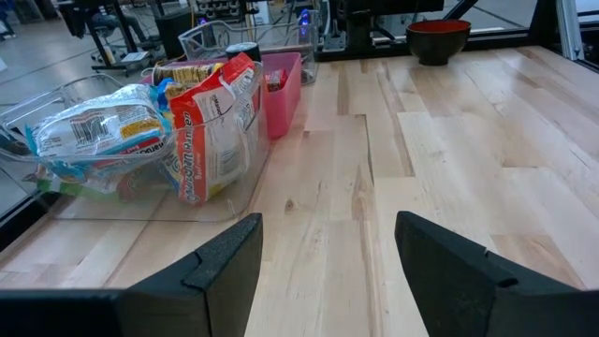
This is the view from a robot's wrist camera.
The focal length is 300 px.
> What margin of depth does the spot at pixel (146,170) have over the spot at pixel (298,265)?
about 2.5 in
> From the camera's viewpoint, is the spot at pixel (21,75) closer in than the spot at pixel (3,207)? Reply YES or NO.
NO
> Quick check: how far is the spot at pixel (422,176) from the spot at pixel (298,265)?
about 6.5 in
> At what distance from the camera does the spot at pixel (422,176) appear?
about 12.4 in
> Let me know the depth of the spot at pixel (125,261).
about 10.5 in
